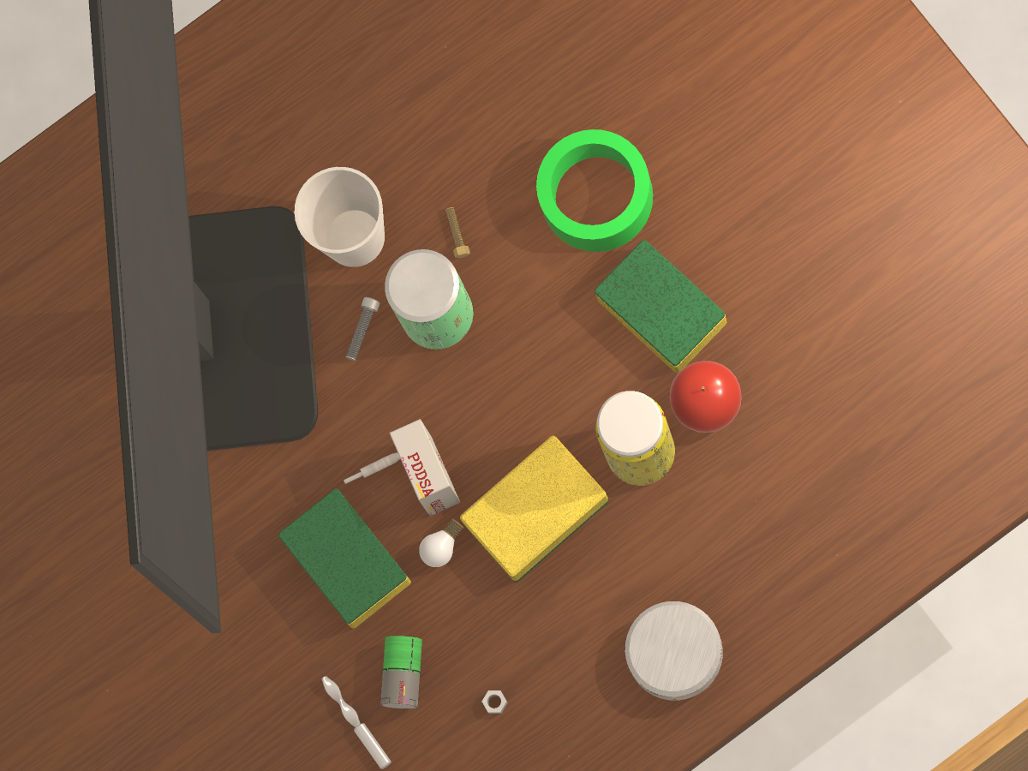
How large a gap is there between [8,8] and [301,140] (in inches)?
41.15

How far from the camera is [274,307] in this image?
12.461ft

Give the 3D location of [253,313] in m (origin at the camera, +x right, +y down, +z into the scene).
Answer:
(-0.238, -0.065, 3.799)

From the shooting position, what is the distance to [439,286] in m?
3.671

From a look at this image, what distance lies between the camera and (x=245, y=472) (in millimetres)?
3780

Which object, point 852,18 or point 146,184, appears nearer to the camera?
point 146,184

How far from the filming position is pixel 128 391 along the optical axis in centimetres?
327.2

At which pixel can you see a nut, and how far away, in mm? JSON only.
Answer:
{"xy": [493, 694], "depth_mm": 3705}

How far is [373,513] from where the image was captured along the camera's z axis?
3.760 metres

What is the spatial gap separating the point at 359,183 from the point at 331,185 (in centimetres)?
2.7

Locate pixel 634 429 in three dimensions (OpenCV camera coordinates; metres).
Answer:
(0.104, 0.038, 3.607)

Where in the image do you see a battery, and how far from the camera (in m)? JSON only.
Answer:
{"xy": [401, 672], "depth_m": 3.695}

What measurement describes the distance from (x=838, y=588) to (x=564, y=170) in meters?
0.458

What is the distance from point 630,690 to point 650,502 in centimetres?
17.0

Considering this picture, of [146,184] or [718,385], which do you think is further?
[718,385]

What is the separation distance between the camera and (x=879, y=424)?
3.730 m

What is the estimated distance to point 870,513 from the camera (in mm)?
3714

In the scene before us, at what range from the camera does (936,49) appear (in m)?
3.795
